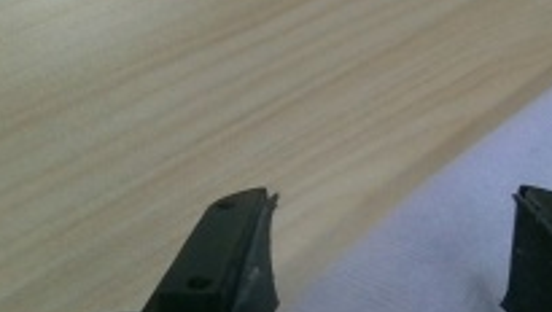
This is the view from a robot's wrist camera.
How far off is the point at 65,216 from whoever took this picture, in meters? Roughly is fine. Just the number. 0.13
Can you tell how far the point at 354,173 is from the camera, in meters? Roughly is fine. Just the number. 0.15
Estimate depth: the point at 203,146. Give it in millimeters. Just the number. 147
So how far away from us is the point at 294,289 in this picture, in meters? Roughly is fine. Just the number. 0.11
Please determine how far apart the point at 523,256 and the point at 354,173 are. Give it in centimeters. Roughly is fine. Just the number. 6
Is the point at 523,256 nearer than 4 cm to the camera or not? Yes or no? No
